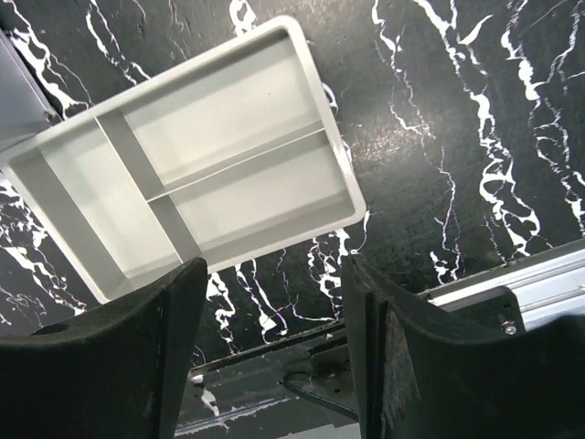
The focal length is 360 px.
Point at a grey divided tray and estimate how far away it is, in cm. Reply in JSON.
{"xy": [216, 160], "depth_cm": 28.2}
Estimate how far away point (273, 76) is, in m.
0.256
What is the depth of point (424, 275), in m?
0.319
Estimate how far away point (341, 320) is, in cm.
34.0
